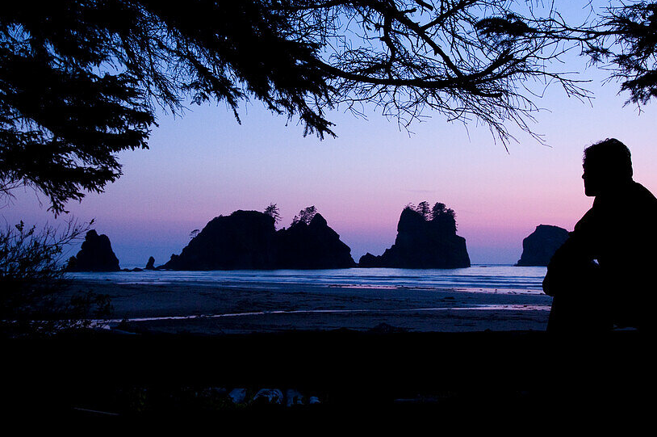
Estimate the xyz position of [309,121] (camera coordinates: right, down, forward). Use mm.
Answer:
(-146, -744, 3589)

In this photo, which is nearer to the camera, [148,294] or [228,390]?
[228,390]

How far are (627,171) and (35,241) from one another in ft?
16.0

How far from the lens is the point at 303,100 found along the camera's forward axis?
3.42 metres

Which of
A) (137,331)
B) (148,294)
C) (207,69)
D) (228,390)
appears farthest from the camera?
(148,294)

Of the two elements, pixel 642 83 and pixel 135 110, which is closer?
pixel 135 110

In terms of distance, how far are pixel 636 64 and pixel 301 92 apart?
357 cm

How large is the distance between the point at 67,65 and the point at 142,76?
1.77ft

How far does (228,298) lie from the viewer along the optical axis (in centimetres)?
2051

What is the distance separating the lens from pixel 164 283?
1302 inches

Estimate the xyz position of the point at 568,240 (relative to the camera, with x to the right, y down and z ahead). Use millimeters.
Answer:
(1343, 121, 2660)

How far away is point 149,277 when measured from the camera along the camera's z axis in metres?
47.7

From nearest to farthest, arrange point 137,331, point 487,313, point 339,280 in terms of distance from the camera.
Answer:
point 137,331 → point 487,313 → point 339,280

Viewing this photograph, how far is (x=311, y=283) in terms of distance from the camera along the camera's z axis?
34.3 metres

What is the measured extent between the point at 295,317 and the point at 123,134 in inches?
431

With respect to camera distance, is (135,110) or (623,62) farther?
(623,62)

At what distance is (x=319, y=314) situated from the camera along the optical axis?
49.0 feet

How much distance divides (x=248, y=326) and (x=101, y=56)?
872 cm

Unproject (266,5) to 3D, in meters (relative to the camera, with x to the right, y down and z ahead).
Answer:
(-0.39, -1.33, 2.89)

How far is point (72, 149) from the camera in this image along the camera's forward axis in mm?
3928

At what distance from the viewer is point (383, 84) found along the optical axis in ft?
10.4

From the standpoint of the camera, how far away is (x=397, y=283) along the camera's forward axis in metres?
35.5

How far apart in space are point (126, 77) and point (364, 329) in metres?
7.41
